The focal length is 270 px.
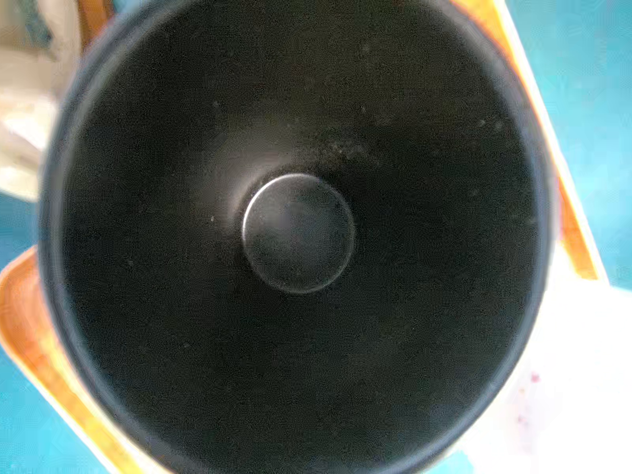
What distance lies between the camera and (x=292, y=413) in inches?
2.76

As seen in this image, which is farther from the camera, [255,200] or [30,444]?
[30,444]

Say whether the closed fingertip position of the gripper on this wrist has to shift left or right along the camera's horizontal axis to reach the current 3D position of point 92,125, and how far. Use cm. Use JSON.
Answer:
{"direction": "left", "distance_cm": 4.2}

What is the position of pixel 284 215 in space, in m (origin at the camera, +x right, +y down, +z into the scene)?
(-0.017, -0.010, 0.139)

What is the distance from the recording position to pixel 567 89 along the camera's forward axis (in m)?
0.15

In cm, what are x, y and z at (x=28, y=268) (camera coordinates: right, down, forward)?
(-16.3, 1.6, 14.7)

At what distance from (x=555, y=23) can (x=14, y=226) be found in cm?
31.4

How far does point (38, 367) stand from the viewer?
156mm

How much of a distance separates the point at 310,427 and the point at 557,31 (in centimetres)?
20.9

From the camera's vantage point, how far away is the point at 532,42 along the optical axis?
0.473ft

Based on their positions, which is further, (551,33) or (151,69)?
(551,33)

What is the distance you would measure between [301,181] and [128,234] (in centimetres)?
8.6

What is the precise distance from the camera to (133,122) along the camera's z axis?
5.8 centimetres

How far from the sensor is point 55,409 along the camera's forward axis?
0.553 feet

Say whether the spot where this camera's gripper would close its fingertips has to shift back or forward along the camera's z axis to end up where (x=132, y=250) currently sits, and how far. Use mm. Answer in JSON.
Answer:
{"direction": "back", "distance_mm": 28}

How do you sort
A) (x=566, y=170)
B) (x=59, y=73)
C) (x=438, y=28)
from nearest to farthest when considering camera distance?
(x=438, y=28) → (x=59, y=73) → (x=566, y=170)

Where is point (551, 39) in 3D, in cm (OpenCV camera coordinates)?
(12.4, -9.7, 14.4)

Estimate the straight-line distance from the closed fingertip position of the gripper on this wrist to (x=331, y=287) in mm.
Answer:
53

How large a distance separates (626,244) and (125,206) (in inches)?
9.99

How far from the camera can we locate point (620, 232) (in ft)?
0.53

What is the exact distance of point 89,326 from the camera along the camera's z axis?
52mm

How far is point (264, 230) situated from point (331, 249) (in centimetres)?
3.7

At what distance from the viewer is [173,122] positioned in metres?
0.07

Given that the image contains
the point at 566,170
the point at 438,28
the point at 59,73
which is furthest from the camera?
the point at 566,170

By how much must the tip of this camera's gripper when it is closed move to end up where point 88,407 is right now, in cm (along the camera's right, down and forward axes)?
(-14.4, 4.8, 6.9)

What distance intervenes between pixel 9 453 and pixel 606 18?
0.44 m
